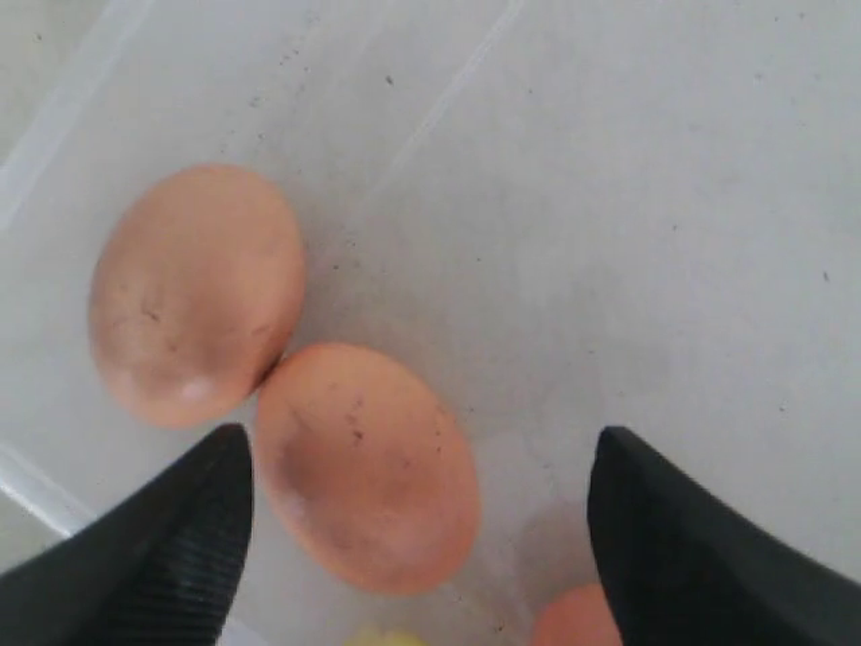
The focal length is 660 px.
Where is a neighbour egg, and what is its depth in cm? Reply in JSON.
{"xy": [195, 290], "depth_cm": 13.0}
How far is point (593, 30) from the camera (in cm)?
16.3
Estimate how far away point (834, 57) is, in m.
0.160
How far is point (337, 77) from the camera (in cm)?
16.7
